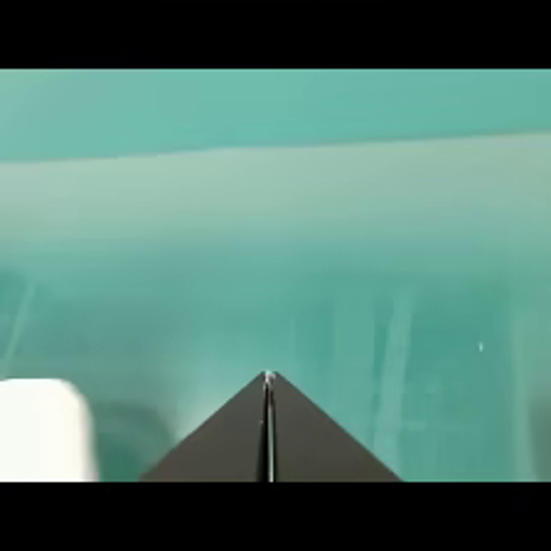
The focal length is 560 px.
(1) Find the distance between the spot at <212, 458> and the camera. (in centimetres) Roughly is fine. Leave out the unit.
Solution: 11
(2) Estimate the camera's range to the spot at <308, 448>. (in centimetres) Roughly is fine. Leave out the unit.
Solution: 12
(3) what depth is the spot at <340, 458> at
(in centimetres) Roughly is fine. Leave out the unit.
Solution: 11
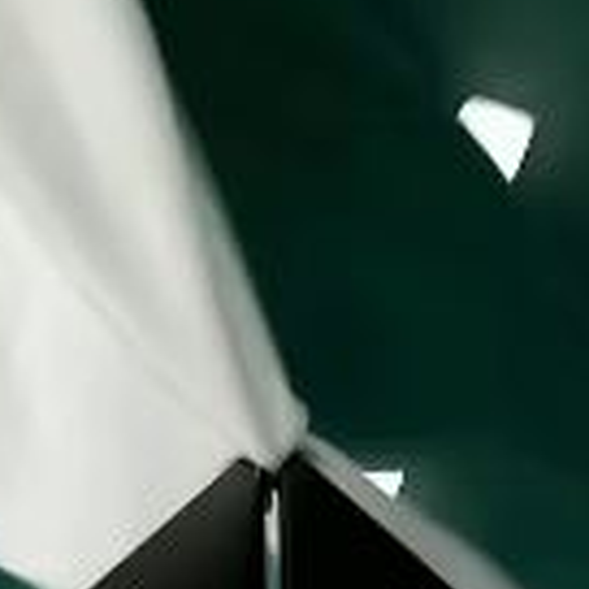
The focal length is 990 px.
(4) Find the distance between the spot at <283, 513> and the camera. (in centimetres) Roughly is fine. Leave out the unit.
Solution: 14
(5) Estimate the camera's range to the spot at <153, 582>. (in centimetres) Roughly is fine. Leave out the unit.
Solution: 11
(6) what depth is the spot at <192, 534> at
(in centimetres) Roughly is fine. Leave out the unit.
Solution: 13
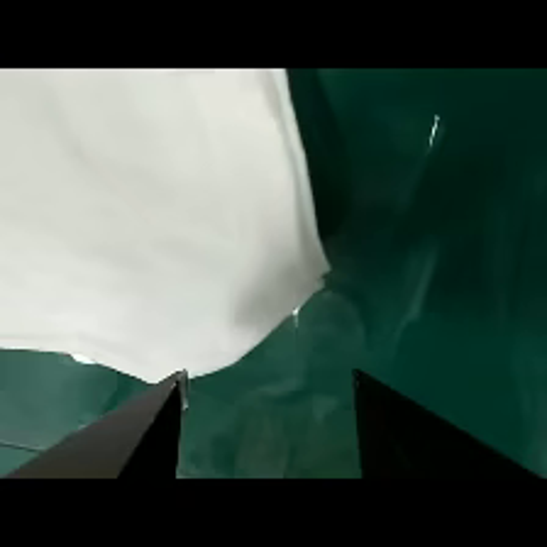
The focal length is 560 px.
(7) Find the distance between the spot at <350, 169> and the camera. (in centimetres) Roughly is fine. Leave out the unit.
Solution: 15
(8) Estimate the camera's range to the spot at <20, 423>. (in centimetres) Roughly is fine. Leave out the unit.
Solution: 32
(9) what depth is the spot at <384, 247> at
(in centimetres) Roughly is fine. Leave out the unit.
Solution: 16
